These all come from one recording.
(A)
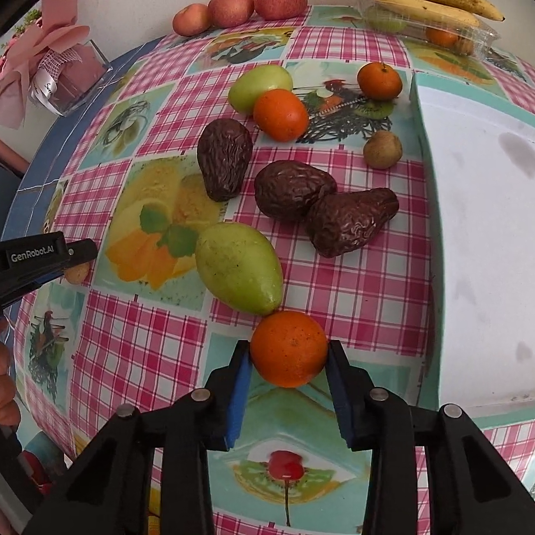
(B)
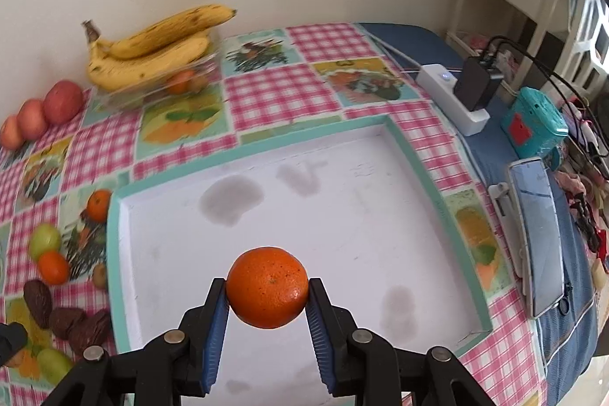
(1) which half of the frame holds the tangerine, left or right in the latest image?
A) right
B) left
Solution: B) left
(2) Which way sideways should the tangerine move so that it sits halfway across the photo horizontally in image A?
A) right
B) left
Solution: B) left
